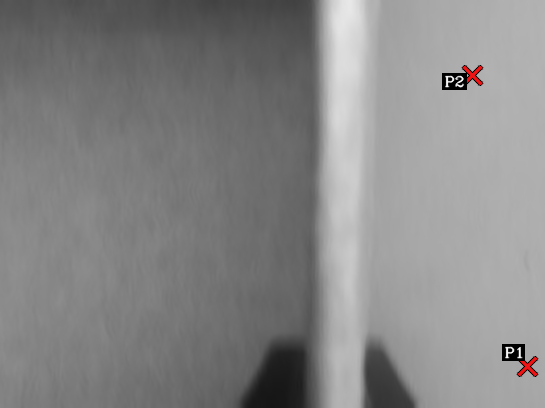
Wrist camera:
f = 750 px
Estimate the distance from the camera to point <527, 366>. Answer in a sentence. It's 37.5 cm away.
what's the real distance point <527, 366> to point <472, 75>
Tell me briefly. Roughly 17.4 cm in a straight line.
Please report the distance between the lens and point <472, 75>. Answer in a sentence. It's 44.2 cm away.
